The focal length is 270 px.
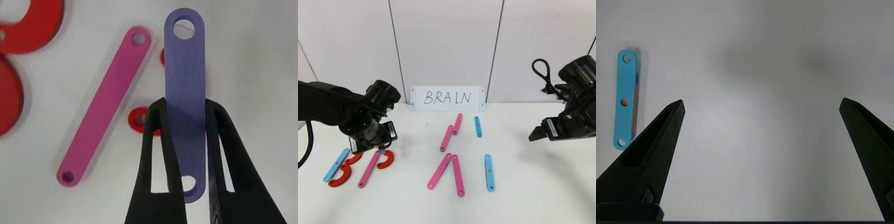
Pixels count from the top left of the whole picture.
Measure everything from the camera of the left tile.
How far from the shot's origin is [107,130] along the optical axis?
20.4cm

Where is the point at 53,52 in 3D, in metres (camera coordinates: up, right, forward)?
(0.042, -0.067, 0.196)

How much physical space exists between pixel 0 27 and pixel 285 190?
0.811 ft

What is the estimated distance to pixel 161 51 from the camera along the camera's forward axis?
0.20m

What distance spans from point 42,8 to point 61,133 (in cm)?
8.7

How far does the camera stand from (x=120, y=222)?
21.6 cm

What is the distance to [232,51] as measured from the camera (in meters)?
0.20

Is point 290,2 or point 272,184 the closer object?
point 290,2

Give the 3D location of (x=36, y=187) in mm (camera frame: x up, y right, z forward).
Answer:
(-59, -86, 211)

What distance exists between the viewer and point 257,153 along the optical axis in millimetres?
208

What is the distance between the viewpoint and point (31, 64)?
197 mm

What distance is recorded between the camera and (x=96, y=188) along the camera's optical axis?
211mm

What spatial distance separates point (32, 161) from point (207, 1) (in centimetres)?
17.6

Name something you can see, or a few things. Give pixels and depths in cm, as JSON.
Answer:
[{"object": "purple strip", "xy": [185, 66], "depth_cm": 12.0}]

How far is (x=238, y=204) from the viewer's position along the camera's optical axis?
74mm

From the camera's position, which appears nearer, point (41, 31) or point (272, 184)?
point (41, 31)

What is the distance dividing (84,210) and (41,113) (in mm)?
83
